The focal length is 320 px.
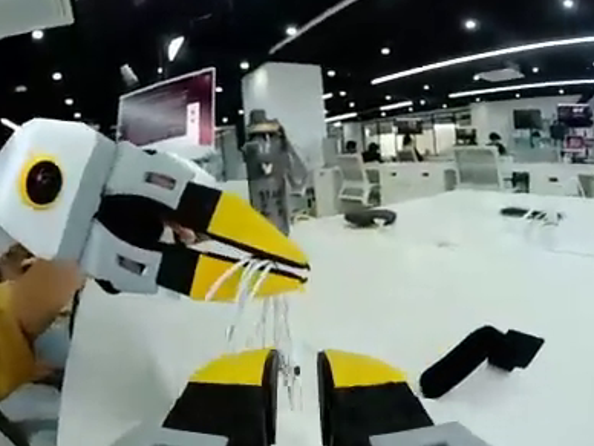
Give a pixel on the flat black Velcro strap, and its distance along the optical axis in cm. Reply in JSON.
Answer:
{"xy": [479, 357], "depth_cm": 15.6}

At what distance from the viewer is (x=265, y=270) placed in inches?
5.37

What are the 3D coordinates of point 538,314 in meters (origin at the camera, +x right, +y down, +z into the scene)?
(0.219, 0.086, 0.226)

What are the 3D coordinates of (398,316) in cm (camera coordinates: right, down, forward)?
(9.2, 8.6, 27.6)

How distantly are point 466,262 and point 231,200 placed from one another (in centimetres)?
36.1

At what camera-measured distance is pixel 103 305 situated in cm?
33.2

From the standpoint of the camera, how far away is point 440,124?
491.3 centimetres

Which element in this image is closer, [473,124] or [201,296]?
[201,296]

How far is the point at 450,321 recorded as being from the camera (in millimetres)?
253

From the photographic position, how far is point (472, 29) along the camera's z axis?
3.546 metres

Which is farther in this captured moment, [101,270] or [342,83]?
[342,83]

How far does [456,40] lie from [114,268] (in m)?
5.385

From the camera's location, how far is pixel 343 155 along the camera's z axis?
3.695m

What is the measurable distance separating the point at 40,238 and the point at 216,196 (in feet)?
0.338

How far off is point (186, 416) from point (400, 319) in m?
0.238

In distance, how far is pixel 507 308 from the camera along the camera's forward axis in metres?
0.250

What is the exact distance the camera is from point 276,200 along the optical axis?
588 millimetres
